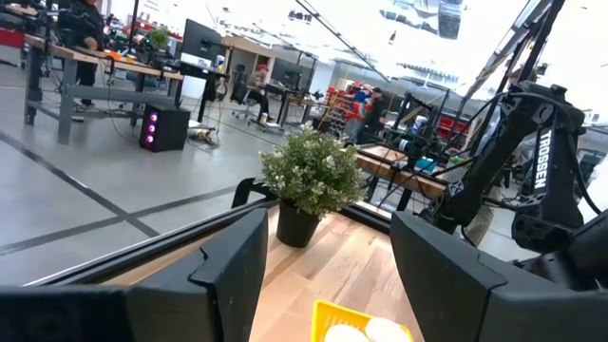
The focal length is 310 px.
Of the point at column 188, row 31 and the point at column 58, row 134, the one farther from the camera is the point at column 188, row 31.
The distance between the lens and the point at column 301, row 176 is 0.50 meters.
The camera depth at the point at column 79, row 46 is 2.74 meters.
